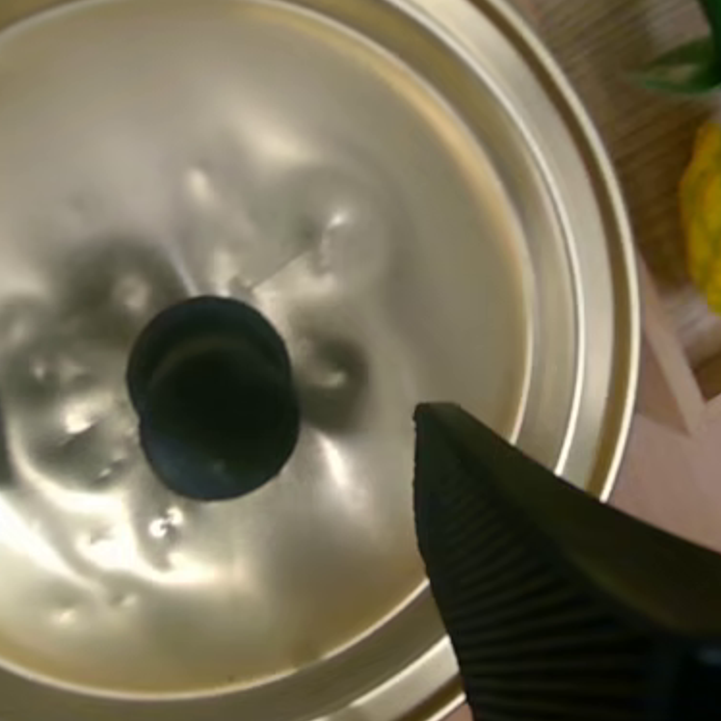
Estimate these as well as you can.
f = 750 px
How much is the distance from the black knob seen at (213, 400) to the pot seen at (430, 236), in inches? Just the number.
2.2
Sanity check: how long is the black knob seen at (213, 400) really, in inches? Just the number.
1.3
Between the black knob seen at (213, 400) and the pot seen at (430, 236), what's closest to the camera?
black knob
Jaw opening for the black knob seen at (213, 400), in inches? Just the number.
0.9
